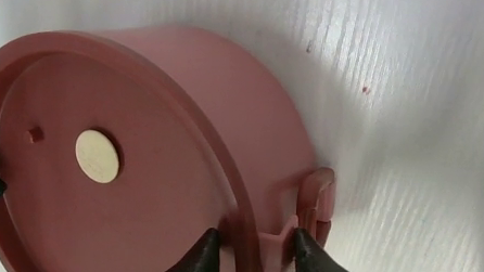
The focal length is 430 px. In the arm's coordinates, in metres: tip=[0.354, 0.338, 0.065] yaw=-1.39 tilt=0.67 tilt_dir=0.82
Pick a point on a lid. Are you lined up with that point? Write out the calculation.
Lid: pixel (113, 163)
Spot straight below the gripper: (256, 239)
Gap right in the image ≈ -0.056 m
Gap up in the image ≈ 0.022 m
Image right, in the arm's axes = (cos(yaw), sin(yaw)) = (cos(-1.39), sin(-1.39)) = (0.180, -0.984)
Image up, in the arm's axes = (-sin(yaw), cos(yaw)) = (0.984, 0.180)
Move = gap right × image right + gap up × image up = -0.056 × (0.180, -0.984) + 0.022 × (0.984, 0.180) = (0.012, 0.059) m
New position = tip + move = (0.354, 0.338) + (0.012, 0.059) = (0.366, 0.397) m
Distance to move = √(0.012² + 0.059²) = 0.060 m
Lined up (within 0.02 m)? 0.060 ≥ 0.02, so no
